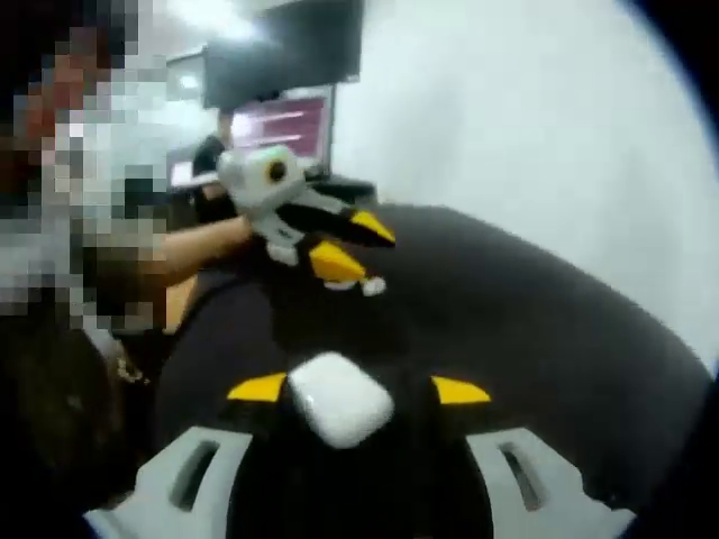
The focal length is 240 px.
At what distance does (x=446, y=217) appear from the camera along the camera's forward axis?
0.638m

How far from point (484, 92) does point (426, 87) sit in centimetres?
34.1

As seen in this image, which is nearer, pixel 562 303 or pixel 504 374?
pixel 504 374

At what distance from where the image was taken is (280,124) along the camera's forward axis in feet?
2.105

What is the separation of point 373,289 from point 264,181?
155 mm

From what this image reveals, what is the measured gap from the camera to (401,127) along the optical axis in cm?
99.0

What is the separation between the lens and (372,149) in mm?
1333

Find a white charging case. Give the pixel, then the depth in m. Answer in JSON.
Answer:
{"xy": [337, 400], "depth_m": 0.097}

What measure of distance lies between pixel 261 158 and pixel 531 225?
61.9cm

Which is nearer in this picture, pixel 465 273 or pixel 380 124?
pixel 465 273

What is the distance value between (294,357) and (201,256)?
0.730ft

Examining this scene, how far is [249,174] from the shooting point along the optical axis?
20.0cm

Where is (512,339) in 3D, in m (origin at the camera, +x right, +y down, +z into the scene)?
(0.137, 0.061, 0.174)

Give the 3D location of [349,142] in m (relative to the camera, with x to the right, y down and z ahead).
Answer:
(-0.069, -1.017, 1.672)

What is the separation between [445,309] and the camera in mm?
219

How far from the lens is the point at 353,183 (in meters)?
1.323

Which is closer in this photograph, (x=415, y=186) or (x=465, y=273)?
(x=465, y=273)

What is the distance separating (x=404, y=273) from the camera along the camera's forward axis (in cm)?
28.9
